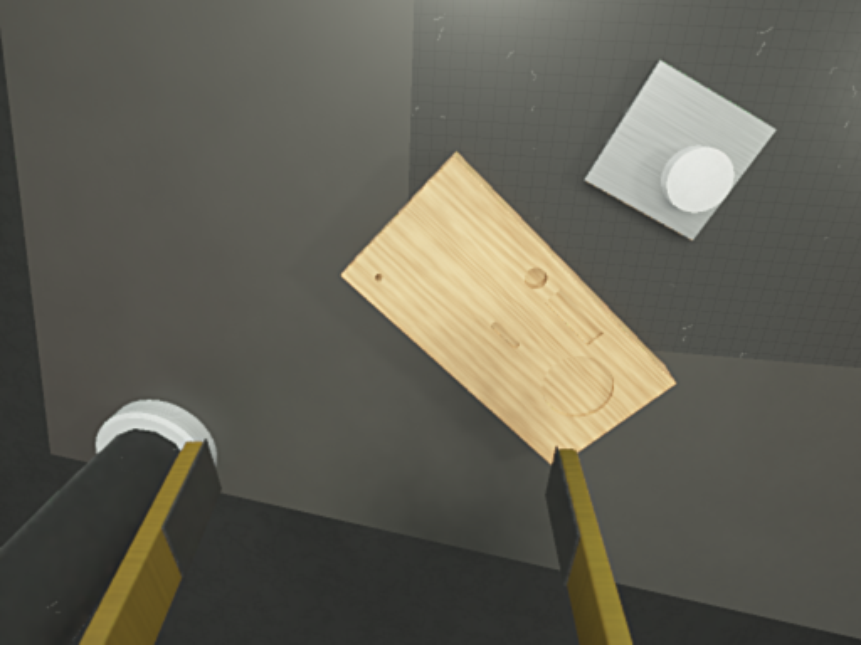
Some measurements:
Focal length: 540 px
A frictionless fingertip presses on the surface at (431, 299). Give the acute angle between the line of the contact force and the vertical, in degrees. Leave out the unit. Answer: 0
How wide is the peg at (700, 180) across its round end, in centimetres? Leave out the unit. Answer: 3.5
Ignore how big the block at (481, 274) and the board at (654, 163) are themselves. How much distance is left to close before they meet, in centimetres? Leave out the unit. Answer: 4.2
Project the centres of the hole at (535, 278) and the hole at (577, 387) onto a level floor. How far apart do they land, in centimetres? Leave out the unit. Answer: 8.1
